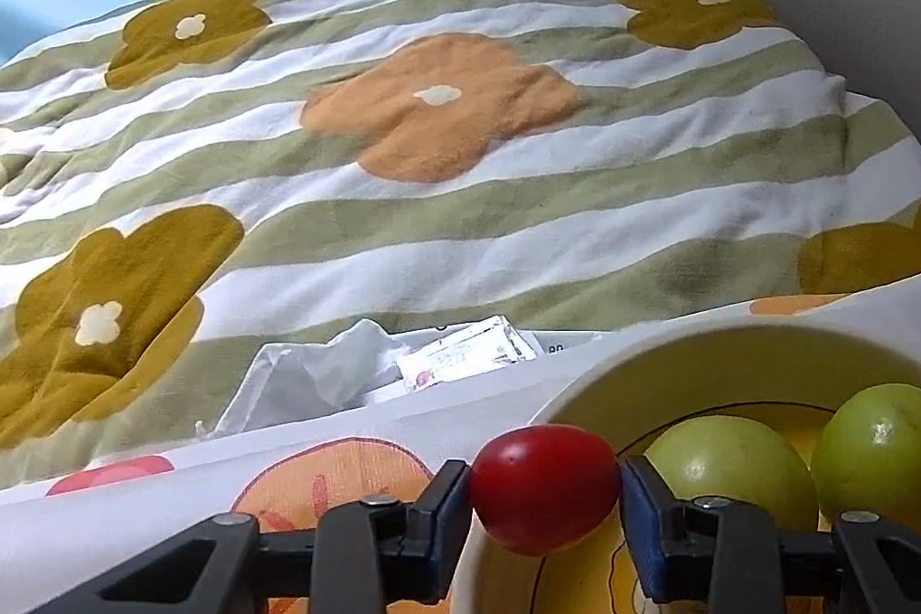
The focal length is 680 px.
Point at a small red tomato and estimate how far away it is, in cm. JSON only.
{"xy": [546, 486], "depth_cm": 13.8}
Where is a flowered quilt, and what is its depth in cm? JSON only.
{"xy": [536, 127], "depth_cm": 67.3}
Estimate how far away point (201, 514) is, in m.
0.210
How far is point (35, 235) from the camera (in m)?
0.587
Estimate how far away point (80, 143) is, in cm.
68.8
